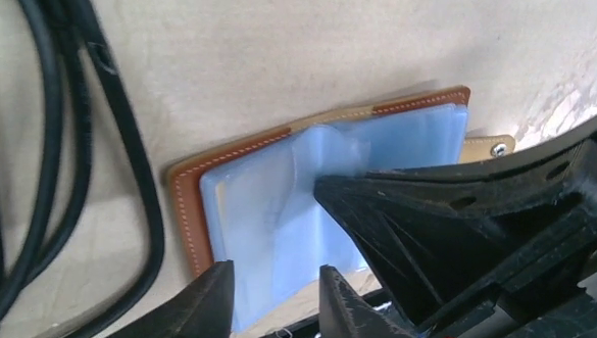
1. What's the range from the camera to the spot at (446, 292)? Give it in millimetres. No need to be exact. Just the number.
170
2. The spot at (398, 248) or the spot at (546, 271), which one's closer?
spot at (546, 271)
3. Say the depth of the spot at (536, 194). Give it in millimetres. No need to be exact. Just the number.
127
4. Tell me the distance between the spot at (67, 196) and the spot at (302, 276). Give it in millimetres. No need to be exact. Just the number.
126
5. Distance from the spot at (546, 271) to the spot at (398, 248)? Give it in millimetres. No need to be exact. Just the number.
65
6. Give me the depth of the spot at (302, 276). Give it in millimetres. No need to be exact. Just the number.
233
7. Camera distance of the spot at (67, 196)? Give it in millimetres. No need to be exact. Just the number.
151
